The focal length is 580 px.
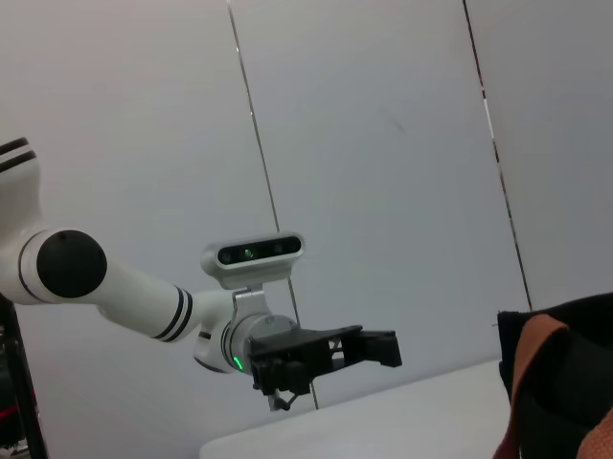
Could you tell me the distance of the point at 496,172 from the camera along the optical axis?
96.0 centimetres

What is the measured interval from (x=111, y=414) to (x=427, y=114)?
2.188ft

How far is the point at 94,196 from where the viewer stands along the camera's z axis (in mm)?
868

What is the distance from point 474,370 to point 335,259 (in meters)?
0.281

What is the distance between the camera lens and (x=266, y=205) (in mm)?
905

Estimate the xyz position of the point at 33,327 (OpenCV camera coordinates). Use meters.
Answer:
(-0.399, 0.138, 0.835)

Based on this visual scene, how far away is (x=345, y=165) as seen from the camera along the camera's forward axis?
3.033 feet

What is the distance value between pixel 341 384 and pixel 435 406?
17.1cm

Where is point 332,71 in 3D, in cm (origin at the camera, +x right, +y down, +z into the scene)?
(3.1, -25.4, 92.4)

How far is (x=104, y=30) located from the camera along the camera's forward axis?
2.877 feet

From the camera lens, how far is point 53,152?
0.861 meters

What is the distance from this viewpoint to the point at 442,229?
37.19 inches

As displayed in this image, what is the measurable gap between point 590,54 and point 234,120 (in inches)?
20.13

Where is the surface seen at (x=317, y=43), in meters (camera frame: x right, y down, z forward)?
(0.007, -0.297, 0.921)

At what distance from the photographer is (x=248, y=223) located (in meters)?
0.900

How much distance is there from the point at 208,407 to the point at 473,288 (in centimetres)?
45.9

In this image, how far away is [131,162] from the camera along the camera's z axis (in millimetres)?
878

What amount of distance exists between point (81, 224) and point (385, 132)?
0.487 meters
